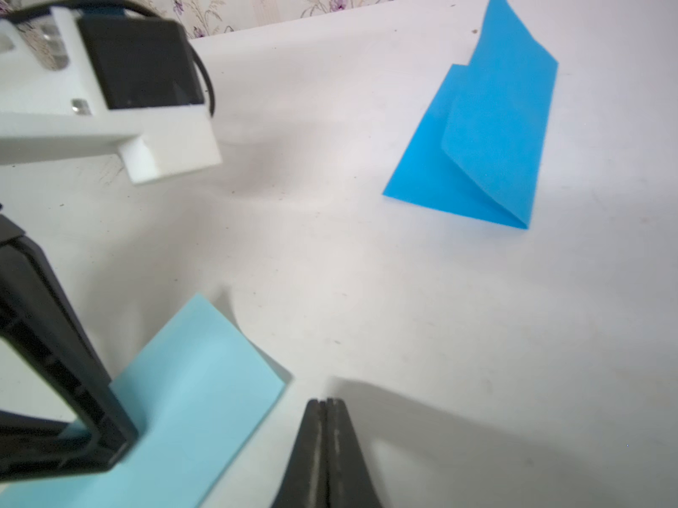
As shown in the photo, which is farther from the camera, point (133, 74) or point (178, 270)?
point (178, 270)

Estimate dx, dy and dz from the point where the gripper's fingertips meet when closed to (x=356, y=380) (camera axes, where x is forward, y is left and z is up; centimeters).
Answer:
(1.3, -1.2, 0.6)

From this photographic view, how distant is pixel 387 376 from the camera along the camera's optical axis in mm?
107

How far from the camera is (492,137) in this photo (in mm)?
125

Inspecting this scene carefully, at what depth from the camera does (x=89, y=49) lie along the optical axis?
76mm

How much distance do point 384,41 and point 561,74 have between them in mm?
146

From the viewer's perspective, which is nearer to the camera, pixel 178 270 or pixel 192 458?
pixel 192 458

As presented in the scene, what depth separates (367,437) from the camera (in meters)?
0.098

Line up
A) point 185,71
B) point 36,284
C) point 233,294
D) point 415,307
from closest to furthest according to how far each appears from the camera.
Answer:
point 36,284 < point 185,71 < point 415,307 < point 233,294

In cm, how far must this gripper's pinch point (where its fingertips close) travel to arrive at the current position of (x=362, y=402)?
1.6

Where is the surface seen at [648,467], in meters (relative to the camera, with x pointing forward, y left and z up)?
(0.083, -0.083, -0.054)

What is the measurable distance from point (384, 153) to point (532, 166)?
0.240 ft

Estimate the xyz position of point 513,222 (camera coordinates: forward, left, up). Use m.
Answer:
(0.130, -0.076, 0.013)

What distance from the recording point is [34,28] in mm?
76

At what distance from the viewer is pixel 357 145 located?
18.1cm

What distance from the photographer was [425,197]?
148mm

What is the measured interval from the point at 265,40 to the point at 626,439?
42.0 centimetres

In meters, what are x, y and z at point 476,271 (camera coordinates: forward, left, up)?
(0.122, -0.056, -0.007)

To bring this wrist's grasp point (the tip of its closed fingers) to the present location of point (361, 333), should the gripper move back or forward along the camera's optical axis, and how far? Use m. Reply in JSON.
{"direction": "forward", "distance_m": 0.022}

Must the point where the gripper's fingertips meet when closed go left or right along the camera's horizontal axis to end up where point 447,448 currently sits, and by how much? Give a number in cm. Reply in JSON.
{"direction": "right", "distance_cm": 4.0}

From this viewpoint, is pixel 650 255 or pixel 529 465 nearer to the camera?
pixel 529 465

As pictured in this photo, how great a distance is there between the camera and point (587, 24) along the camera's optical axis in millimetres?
203

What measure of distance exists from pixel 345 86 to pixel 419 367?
205 millimetres

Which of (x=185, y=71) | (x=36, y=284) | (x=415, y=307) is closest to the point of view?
(x=36, y=284)

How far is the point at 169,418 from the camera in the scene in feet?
0.344
